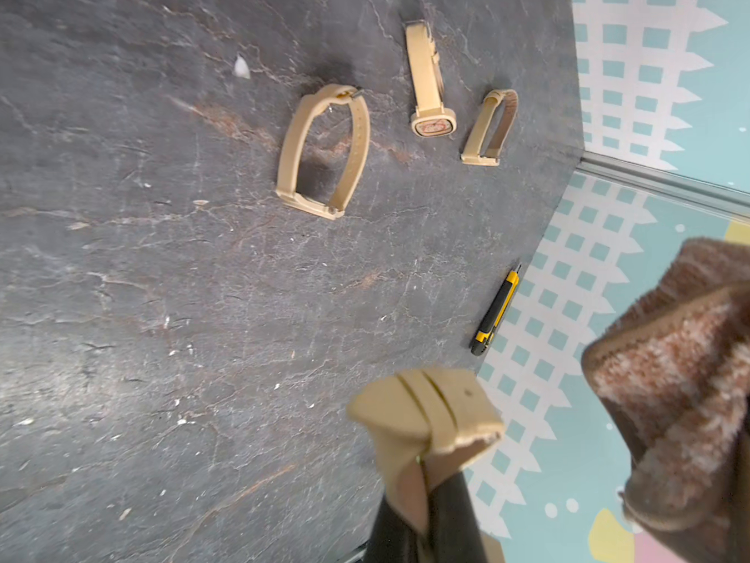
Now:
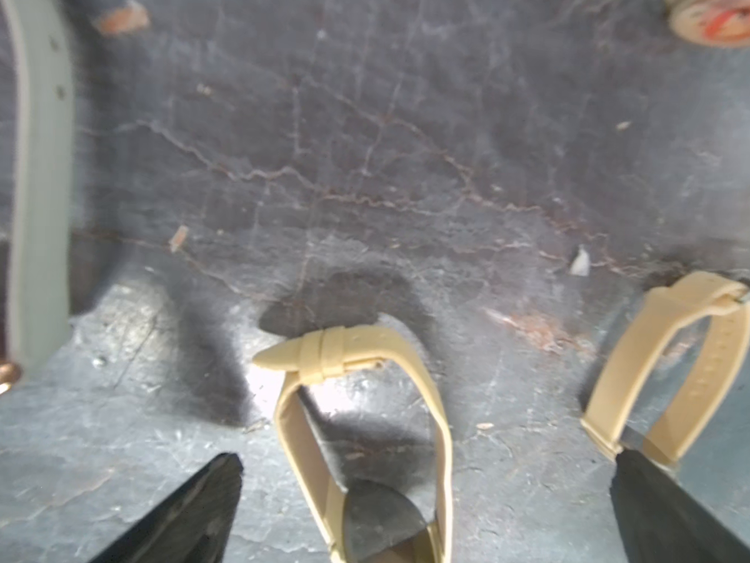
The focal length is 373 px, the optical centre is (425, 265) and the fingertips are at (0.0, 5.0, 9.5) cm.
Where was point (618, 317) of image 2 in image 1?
[286, 116]
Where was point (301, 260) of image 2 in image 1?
out of view
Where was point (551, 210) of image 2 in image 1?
[203, 19]
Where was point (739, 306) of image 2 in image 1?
[352, 99]
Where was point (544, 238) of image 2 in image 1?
[204, 41]
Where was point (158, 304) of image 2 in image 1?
out of view
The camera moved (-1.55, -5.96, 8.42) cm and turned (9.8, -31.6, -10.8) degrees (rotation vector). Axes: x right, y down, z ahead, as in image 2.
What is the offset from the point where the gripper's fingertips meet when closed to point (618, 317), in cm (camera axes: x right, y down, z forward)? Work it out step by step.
Match in image 1: (286, 116)
Lens distortion: small, but non-square pixels can throw off triangulation
Estimated depth ≈ 14.0 cm
Right of the camera ≈ 7.3 cm
Down from the camera ≈ 1.8 cm
Offset = (right, down, depth) - fingertips = (7.3, 1.8, 14.0) - (0.0, 5.0, 9.5) = (7.3, -3.2, 4.5) cm
Is that point where the fingertips would close? no
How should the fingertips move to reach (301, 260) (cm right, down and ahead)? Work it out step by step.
Match in image 1: out of view, so can't triangulate
Estimated depth ≈ 9.4 cm
Right of the camera = (x - centre x) * depth / focal length = (301 - 425) * 9.4 / 373 = -3.1 cm
Down from the camera = (y - centre y) * depth / focal length = (260 - 265) * 9.4 / 373 = -0.1 cm
Offset = (right, down, depth) - fingertips = (-3.1, -0.1, 9.4) - (0.0, 5.0, 9.5) = (-3.1, -5.1, -0.1) cm
Is that point where the fingertips would close? no
